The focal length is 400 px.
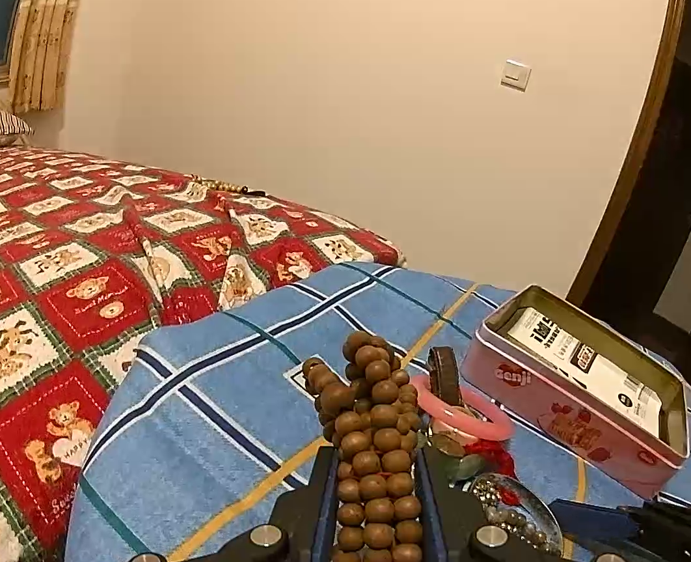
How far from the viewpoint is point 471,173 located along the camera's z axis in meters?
1.318

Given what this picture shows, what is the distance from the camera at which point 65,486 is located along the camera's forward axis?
0.510 ft

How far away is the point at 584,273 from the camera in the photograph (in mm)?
1244

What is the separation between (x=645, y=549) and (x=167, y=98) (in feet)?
7.144

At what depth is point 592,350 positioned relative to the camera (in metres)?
0.357

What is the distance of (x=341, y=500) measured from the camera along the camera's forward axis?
9.9cm

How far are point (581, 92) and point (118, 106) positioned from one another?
2.201m

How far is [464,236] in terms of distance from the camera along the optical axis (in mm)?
1399

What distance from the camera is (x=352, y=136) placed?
144.6cm

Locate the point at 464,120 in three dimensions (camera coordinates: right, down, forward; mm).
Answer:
(393, -567, 1267)

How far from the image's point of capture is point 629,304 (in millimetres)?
2495

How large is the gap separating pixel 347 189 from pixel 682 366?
282.4 cm

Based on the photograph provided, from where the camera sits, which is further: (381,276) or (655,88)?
(655,88)

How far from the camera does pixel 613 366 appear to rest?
34.2cm

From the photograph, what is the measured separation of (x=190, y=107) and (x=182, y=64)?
0.804ft

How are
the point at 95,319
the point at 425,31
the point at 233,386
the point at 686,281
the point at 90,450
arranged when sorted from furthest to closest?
1. the point at 686,281
2. the point at 425,31
3. the point at 95,319
4. the point at 233,386
5. the point at 90,450

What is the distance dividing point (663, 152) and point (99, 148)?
354.5 cm

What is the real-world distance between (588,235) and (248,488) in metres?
1.386

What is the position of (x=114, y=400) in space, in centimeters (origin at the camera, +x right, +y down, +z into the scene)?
(-13.0, 6.0, 19.0)

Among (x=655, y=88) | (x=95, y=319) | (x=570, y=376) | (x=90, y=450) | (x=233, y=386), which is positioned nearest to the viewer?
(x=90, y=450)

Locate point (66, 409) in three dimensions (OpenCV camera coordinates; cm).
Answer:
(-17.5, 6.9, 19.5)

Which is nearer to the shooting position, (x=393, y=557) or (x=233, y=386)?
(x=393, y=557)

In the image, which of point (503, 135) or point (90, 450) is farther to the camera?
point (503, 135)
